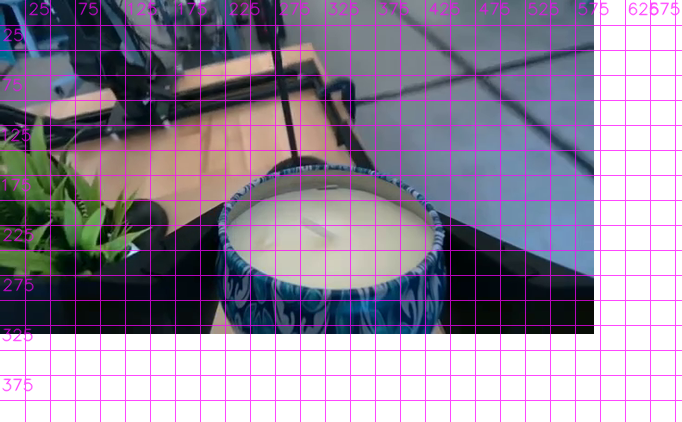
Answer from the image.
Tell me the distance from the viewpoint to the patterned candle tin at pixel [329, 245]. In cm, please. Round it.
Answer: 8
